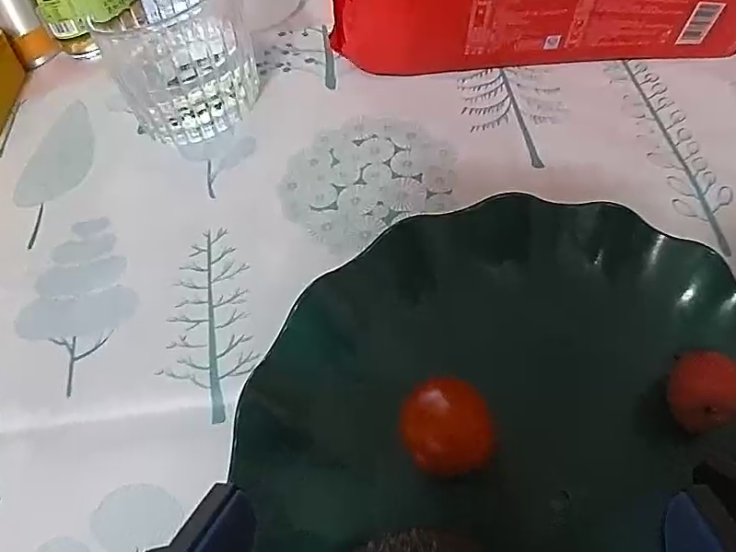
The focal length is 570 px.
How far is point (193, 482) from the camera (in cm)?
20.5
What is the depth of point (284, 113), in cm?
28.5
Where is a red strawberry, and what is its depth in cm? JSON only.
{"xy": [706, 391], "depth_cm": 19.9}
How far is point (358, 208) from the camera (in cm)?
26.0
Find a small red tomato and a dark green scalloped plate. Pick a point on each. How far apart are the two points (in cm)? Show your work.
Small red tomato: pixel (446, 426), depth ≈ 18.9 cm
Dark green scalloped plate: pixel (550, 269), depth ≈ 23.6 cm
Gap in the image plane ≈ 7.3 cm
Depth gap = 23.6 - 18.9 = 4.7 cm
Straight-line distance = √(gap in the image plane² + depth gap²) = √(7.3² + 4.7²) = 8.7 cm
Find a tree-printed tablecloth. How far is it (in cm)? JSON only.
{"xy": [43, 315], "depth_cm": 22.9}
